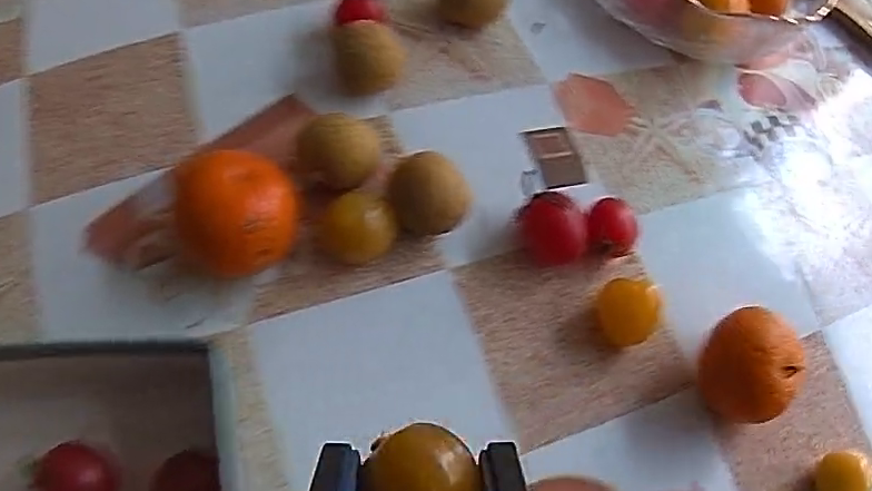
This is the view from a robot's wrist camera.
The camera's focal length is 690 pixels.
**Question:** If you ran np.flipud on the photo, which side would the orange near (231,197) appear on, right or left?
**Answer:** left

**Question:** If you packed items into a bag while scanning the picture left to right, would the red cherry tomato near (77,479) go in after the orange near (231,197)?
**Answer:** no

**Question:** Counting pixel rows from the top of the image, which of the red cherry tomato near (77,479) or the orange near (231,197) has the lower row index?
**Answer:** the orange

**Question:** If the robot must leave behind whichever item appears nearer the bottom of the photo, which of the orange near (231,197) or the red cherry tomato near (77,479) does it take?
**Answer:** the orange

